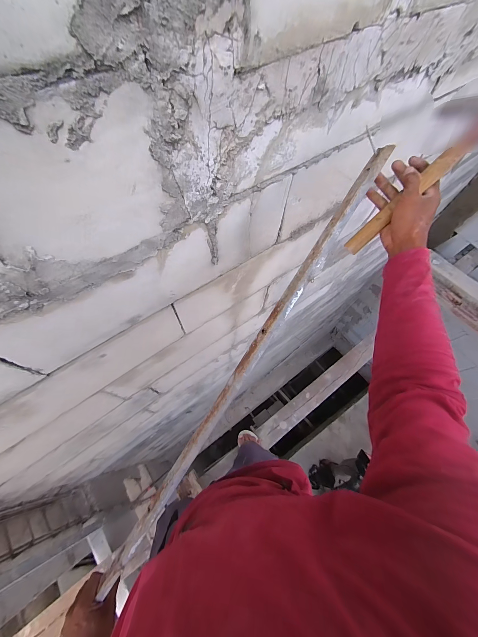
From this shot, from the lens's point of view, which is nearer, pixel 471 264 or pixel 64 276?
pixel 64 276

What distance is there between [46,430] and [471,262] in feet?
8.949

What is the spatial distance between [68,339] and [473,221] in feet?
8.213

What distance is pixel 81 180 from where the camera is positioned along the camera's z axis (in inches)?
10.53

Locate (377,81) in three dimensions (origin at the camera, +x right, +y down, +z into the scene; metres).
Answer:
(0.247, -0.425, 0.450)

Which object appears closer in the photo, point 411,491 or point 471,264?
point 411,491

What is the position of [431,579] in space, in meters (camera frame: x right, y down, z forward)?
(0.119, 0.161, 0.155)

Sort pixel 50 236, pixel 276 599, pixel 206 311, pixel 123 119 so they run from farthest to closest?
pixel 206 311 → pixel 50 236 → pixel 123 119 → pixel 276 599

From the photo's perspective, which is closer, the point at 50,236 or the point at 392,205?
the point at 50,236

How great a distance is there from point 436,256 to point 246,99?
206.3cm

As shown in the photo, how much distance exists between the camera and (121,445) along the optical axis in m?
1.233

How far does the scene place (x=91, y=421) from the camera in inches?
31.39

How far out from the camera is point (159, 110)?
26.6 centimetres

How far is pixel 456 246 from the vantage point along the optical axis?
1.949 metres

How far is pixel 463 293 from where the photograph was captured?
1765 mm

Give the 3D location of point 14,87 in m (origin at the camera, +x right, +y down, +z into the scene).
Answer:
(-0.173, -0.178, 0.193)

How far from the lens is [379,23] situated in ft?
1.153

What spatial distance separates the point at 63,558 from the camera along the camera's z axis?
3.148 ft

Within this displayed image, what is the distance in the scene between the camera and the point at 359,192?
420 mm

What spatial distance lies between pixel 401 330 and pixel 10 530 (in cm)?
140.2

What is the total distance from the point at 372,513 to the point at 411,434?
99mm

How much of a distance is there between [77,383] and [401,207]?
754mm

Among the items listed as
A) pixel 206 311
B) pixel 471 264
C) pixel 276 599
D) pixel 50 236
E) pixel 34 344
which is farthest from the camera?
pixel 471 264
